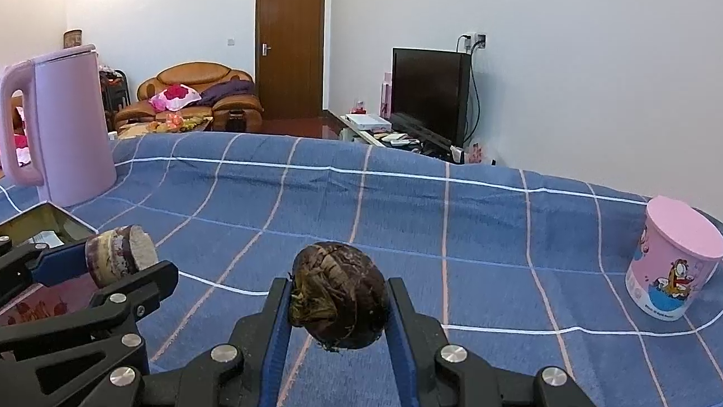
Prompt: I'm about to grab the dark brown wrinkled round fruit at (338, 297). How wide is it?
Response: 3.2 cm, roughly.

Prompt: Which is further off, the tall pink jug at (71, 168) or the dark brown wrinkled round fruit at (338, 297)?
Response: That's the tall pink jug.

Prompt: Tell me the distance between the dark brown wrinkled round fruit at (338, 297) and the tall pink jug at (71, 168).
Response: It's about 45.3 cm.

